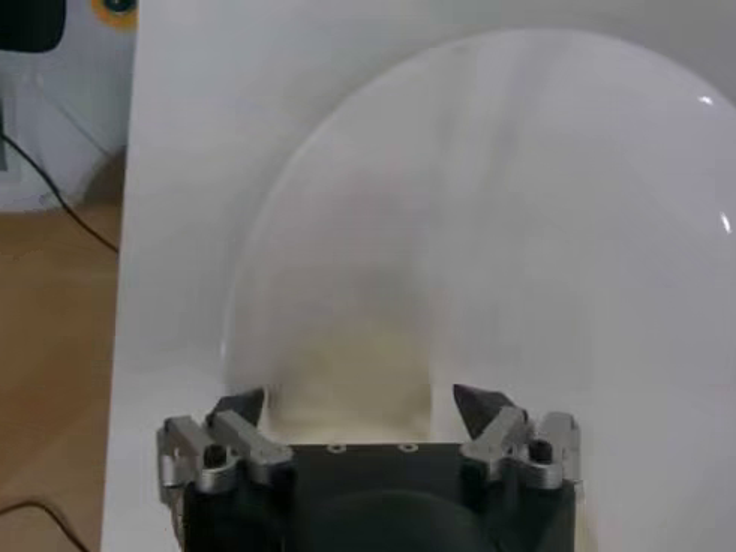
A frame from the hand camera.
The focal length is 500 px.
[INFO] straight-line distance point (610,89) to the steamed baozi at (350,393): 7.7 inches
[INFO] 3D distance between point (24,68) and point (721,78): 32.1 inches
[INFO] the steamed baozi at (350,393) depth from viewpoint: 9.6 inches
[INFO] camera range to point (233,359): 8.9 inches
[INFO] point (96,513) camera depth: 37.6 inches
